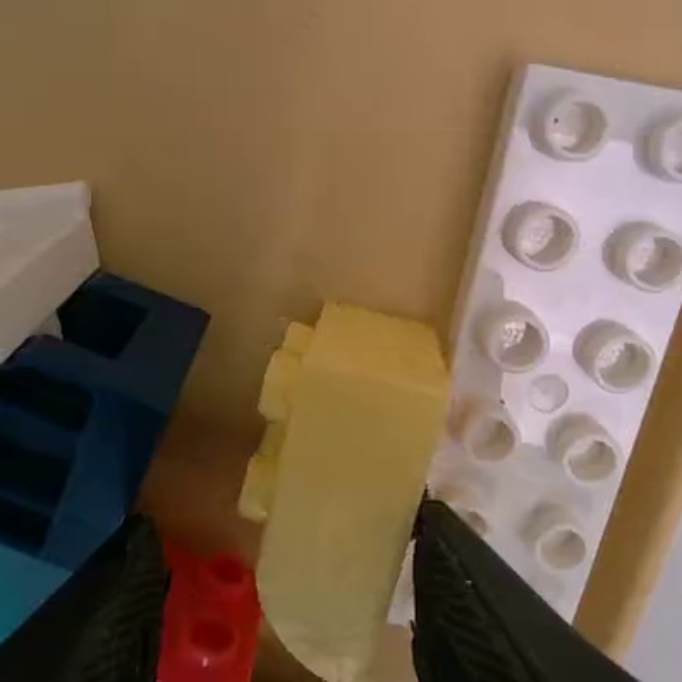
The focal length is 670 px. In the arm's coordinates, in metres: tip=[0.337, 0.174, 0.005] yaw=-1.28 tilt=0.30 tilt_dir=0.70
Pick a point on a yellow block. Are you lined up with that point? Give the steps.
Yellow block: at (359, 457)
Spot straight below the gripper: (288, 541)
Gap right in the picture ~ 0.010 m
Gap up in the picture ~ 0.013 m
Picture right, in the arm's axes = (cos(yaw), sin(yaw)) = (cos(-1.28), sin(-1.28)) = (0.287, -0.958)
Picture up, in the arm's axes = (-sin(yaw), cos(yaw)) = (0.958, 0.287)
Move = gap right * picture right + gap up * picture up = 0.010 * (0.287, -0.958) + 0.013 * (0.958, 0.287) = (0.015, -0.006) m
New position = tip + move = (0.337, 0.174) + (0.015, -0.006) = (0.352, 0.168) m
Length of the move = sqrt(0.015**2 + (-0.006)**2) = 0.016 m
Lined up (within 0.02 m)? 0.016 < 0.02, so yes
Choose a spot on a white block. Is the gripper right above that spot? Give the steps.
White block: at (584, 284)
Spot straight below the gripper: (288, 541)
Gap right in the picture ~ 0.045 m
Gap up in the picture ~ 0.034 m
Picture right, in the arm's axes = (cos(yaw), sin(yaw)) = (cos(-1.28), sin(-1.28)) = (0.287, -0.958)
Picture up, in the arm's axes = (-sin(yaw), cos(yaw)) = (0.958, 0.287)
Move = gap right * picture right + gap up * picture up = 0.045 * (0.287, -0.958) + 0.034 * (0.958, 0.287) = (0.045, -0.033) m
New position = tip + move = (0.337, 0.174) + (0.045, -0.033) = (0.382, 0.141) m
Length of the move = sqrt(0.045**2 + (-0.033)**2) = 0.056 m
Lined up (within 0.02 m)? 0.056 >= 0.02, so no
